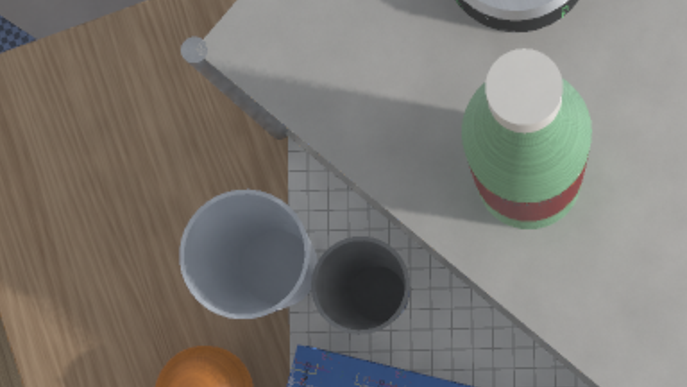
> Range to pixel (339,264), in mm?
Its depth is about 912mm.
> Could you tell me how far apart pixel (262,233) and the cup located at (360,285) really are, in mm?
84mm or so.
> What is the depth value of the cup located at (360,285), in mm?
Approximately 966mm.
